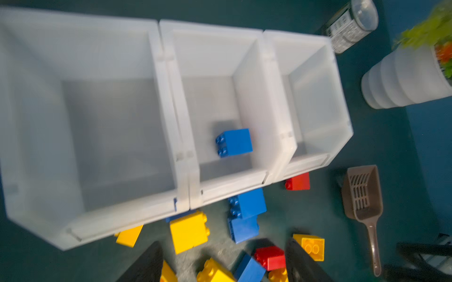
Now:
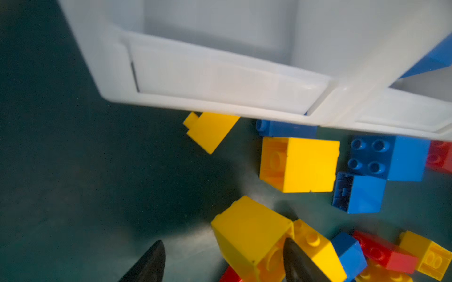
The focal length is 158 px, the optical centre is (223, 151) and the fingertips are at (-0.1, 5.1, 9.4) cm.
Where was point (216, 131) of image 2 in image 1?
[132, 235]
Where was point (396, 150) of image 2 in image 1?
[240, 201]
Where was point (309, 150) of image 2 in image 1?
[184, 225]
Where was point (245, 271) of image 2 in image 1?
out of view
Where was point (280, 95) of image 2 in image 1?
[155, 211]
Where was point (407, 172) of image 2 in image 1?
[254, 209]
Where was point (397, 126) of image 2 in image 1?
[235, 191]
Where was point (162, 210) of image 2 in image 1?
out of view
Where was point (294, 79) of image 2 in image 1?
[157, 200]
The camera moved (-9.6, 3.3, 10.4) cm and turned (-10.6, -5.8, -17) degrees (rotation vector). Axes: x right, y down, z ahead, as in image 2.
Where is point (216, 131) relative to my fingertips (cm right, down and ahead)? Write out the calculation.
Match in image 1: (132, 235)
Lens distortion: small
Without the rotation = (132, 235) rotated by (10.6, 5.8, 17) degrees = (143, 174)
Disparity in x = 143 - 216 = -73 px
Pixels from centre = 143 - 223 = -80 px
Depth = (focal length * move right - pixels from centre * move ahead) / disparity = (158 * (-9.6) - (-80) * 10.4) / (-73) = (-1516.8 - (-832)) / (-73) = -684.8 / (-73) = 9.4 cm
Right of the camera = (x - centre x) * depth / focal length = (216 - 223) * 9.4 / 158 = -0.4 cm
Down from the camera = (y - centre y) * depth / focal length = (131 - 151) * 9.4 / 158 = -1.2 cm
Offset = (right, down, depth) - fingertips = (-0.4, -1.2, 9.4) - (-0.1, 5.1, 9.4) = (-0.3, -6.3, 0.0) cm
Between the fingers? no
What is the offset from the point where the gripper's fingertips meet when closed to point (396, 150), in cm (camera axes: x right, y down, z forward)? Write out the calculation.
Match in image 1: (240, 201)
Lens distortion: small
Without the rotation = (240, 201) rotated by (10.6, 5.8, 17) degrees = (244, 176)
Disparity in x = 244 - 396 = -152 px
Pixels from centre = 244 - 223 = 21 px
Depth = (focal length * move right - pixels from centre * move ahead) / disparity = (158 * (-9.6) - 21 * 10.4) / (-152) = (-1516.8 - 218.4) / (-152) = -1735.2 / (-152) = 11.4 cm
Right of the camera = (x - centre x) * depth / focal length = (396 - 223) * 11.4 / 158 = 12.5 cm
Down from the camera = (y - centre y) * depth / focal length = (150 - 151) * 11.4 / 158 = -0.1 cm
Offset = (right, down, depth) - fingertips = (12.5, -0.1, 11.4) - (-0.1, 5.1, 9.4) = (12.6, -5.2, 2.0) cm
Between the fingers? no
